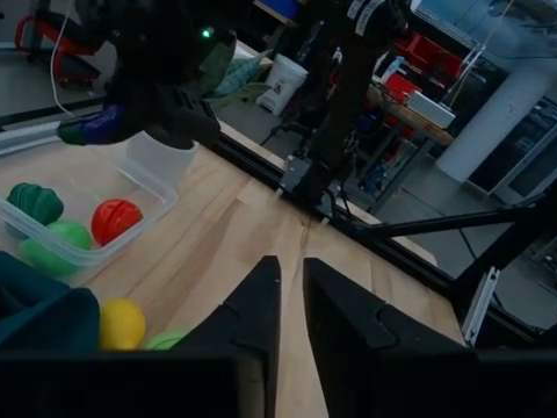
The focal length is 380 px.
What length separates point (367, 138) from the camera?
136.95 inches

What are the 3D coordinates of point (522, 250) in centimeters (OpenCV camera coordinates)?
(44.9, 7.6, 71.2)

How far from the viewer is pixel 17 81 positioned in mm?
2416

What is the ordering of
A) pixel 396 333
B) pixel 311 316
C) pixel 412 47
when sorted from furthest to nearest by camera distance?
pixel 412 47 > pixel 311 316 > pixel 396 333

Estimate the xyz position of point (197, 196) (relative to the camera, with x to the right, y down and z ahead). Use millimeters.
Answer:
(-129, -19, 593)

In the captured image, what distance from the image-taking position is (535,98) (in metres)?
4.900

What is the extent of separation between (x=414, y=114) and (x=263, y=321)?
8.039 feet

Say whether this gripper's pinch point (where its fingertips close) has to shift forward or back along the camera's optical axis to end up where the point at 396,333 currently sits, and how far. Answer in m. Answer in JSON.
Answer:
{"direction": "back", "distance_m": 0.046}

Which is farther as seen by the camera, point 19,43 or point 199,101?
point 19,43

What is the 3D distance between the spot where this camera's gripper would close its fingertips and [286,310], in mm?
390

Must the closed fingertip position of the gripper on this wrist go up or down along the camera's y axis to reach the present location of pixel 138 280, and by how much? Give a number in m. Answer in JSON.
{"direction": "down", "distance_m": 0.057}

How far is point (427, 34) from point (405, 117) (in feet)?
6.493

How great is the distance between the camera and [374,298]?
0.077 metres

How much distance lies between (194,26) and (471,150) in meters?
5.671

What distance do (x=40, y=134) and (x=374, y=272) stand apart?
0.571 metres

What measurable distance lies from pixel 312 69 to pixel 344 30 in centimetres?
381.0

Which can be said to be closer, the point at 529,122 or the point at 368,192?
the point at 368,192

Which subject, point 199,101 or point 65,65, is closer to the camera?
point 199,101

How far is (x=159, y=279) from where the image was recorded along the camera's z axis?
0.411 meters

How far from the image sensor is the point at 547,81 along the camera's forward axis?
4835mm

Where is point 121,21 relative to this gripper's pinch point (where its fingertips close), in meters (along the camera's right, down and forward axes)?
(-0.115, -0.152, 0.149)

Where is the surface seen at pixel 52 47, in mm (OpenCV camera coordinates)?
(-1709, -1225, 2733)

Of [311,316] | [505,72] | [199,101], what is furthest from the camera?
[505,72]

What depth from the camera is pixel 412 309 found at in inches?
26.24

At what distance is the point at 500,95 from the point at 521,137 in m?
0.624

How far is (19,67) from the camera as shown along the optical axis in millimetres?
2557

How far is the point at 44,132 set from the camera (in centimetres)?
40.9
